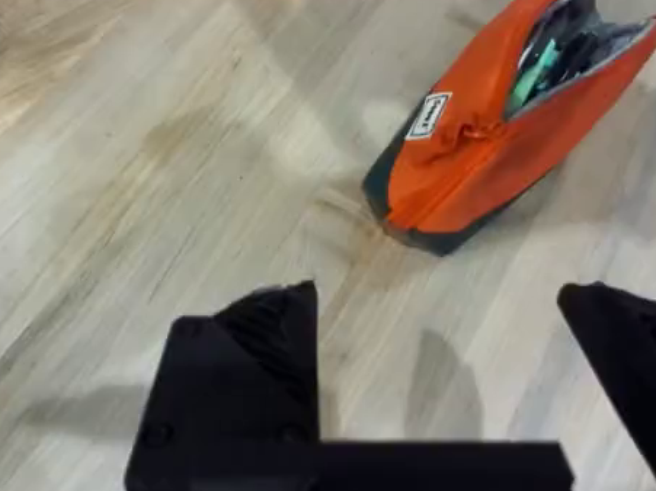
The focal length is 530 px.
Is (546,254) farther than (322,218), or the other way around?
(546,254)

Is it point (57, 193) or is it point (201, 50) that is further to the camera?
point (201, 50)

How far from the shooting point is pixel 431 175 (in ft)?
1.005

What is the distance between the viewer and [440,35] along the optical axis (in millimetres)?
416

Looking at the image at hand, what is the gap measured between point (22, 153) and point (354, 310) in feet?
0.748

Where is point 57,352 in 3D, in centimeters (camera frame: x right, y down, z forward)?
(-15.3, 6.0, 29.6)

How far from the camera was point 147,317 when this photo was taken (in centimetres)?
31.1

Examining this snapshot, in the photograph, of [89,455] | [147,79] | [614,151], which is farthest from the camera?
[614,151]

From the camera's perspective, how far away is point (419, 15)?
1.372 feet

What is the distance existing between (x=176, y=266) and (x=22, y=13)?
0.672ft

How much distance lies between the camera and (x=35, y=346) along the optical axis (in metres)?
0.295

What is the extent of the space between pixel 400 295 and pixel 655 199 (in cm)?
22.1

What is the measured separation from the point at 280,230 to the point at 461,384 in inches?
5.96

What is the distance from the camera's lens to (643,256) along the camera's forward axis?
389 mm

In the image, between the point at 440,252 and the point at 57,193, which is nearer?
the point at 57,193

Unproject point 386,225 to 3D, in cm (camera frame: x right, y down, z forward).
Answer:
(3.9, -1.3, 35.8)

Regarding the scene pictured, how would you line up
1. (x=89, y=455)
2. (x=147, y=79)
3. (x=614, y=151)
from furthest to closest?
(x=614, y=151)
(x=147, y=79)
(x=89, y=455)

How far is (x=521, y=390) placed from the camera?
1.116 ft

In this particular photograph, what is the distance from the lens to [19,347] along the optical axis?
293 millimetres

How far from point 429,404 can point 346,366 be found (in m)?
0.057

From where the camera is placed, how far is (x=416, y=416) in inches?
12.70

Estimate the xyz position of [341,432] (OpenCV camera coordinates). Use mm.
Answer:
(8, 111, 312)

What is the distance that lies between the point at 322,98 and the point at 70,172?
17.4cm
